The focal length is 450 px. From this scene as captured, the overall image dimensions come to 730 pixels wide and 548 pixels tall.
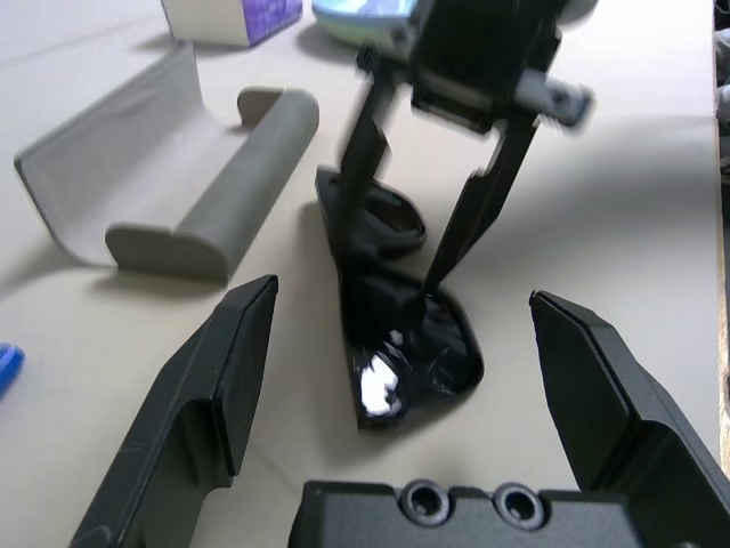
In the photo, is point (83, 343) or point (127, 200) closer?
point (83, 343)

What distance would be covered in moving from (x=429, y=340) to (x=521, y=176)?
0.13 m

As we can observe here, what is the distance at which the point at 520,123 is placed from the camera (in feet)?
0.58

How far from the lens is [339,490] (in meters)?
0.06

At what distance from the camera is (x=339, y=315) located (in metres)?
0.18

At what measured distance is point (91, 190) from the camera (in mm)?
220

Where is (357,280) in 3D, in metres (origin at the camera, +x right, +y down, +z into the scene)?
(-0.001, 0.003, 0.196)

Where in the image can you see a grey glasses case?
[172, 184]

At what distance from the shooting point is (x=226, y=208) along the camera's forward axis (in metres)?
0.20

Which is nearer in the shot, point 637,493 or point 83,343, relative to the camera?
point 637,493

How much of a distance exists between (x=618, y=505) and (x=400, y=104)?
322mm

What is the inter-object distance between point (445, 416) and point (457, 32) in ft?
0.46

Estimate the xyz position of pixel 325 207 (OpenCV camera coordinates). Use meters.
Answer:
(-0.016, -0.032, 0.220)

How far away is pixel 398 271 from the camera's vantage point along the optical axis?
0.651 ft

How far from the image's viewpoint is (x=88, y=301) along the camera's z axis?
198 mm

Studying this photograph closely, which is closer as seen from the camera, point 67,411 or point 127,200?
point 67,411

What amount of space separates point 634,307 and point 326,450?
0.442ft

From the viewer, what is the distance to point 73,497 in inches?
5.22
